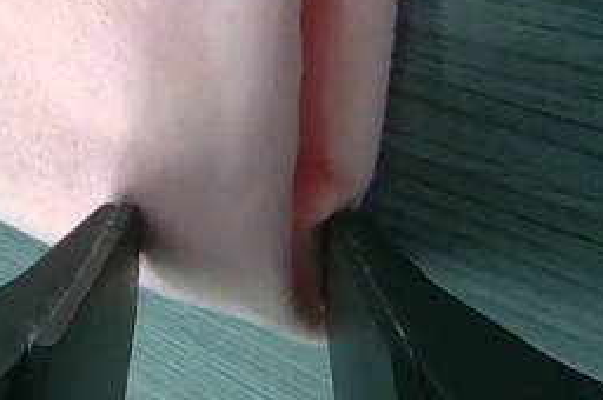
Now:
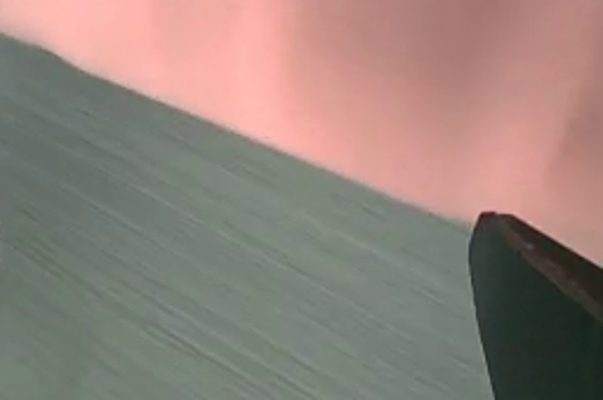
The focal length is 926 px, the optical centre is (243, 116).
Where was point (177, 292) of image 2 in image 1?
out of view
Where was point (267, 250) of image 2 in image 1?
hidden
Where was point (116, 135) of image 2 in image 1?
out of view
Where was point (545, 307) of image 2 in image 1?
on the gripper
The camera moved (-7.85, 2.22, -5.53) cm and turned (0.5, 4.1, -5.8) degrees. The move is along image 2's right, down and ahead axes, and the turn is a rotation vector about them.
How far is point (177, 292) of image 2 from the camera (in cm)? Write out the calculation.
Match in image 1: out of view, so can't triangulate
Depth ~ 31.6 cm
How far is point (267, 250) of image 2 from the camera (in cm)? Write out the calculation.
Match in image 1: hidden, so can't triangulate
Depth ~ 28.5 cm
